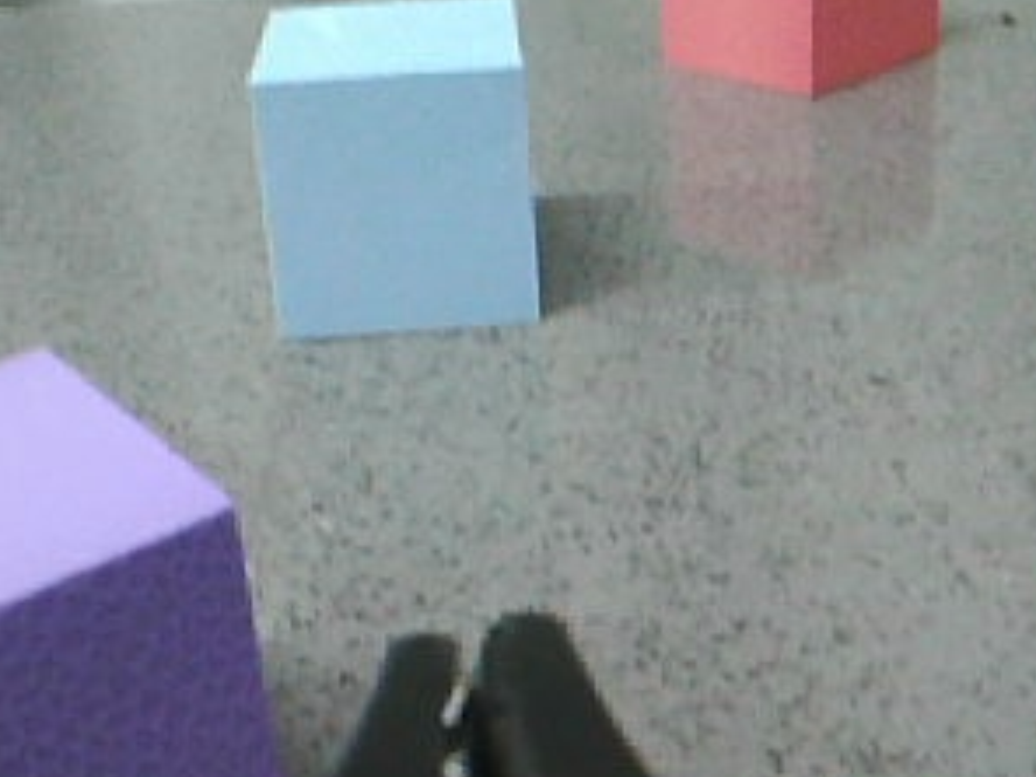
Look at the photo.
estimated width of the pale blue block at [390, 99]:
5.8 cm
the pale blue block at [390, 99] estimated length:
8.1 cm
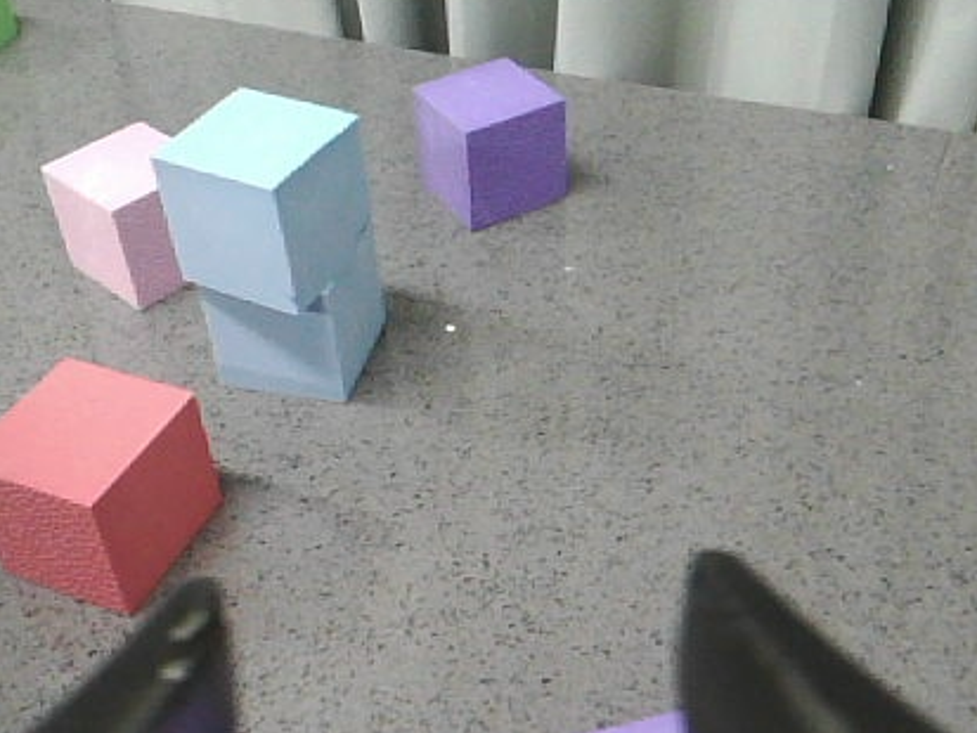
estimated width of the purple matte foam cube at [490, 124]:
8.1 cm
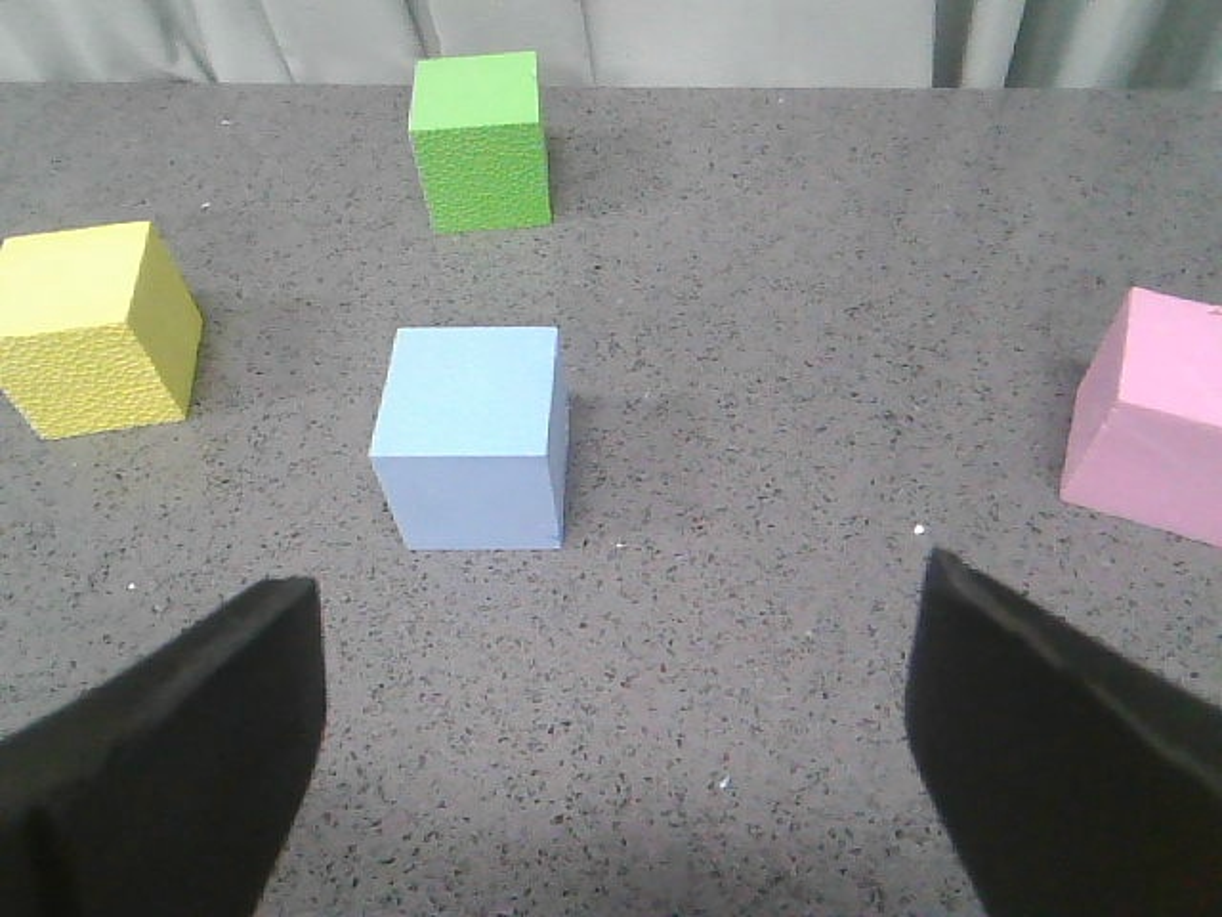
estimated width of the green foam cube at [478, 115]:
6.1 cm
